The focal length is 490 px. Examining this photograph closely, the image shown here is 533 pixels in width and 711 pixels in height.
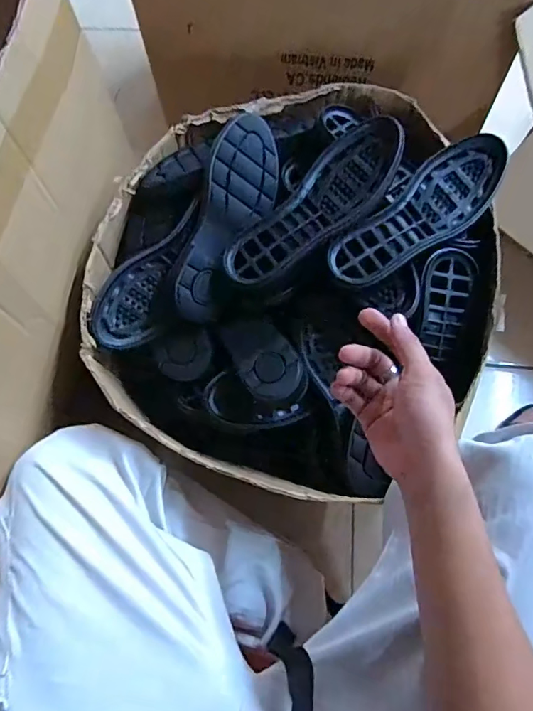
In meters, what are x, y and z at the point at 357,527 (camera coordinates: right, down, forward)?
(0.145, 0.275, 0.776)

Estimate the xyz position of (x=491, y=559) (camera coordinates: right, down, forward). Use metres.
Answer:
(0.145, 0.132, 0.313)

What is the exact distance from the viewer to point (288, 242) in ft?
1.815

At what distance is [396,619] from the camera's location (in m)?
0.373

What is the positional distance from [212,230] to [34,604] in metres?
0.418

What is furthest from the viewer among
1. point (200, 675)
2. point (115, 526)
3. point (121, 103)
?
point (121, 103)

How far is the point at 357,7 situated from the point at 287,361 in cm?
57.2

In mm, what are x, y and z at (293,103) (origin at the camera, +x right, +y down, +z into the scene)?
(36, -336, 649)

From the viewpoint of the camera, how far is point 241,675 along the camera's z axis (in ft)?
1.392

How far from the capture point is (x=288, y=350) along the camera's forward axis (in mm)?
576

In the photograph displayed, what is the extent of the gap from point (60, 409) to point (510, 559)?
54.3 centimetres

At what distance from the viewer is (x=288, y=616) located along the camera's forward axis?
22.60 inches

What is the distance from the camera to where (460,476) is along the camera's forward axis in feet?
1.053

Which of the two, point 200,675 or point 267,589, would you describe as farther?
point 267,589

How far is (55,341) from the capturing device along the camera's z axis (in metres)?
0.577

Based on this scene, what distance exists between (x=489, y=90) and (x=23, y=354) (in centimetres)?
80.1

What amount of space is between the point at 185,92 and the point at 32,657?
0.814 metres

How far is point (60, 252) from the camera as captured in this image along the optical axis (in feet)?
1.871

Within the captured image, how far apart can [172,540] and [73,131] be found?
0.465 meters

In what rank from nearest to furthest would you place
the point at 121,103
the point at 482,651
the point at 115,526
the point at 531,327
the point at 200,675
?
the point at 482,651 < the point at 200,675 < the point at 115,526 < the point at 531,327 < the point at 121,103

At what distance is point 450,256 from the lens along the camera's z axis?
0.568m

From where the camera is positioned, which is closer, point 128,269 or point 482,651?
point 482,651
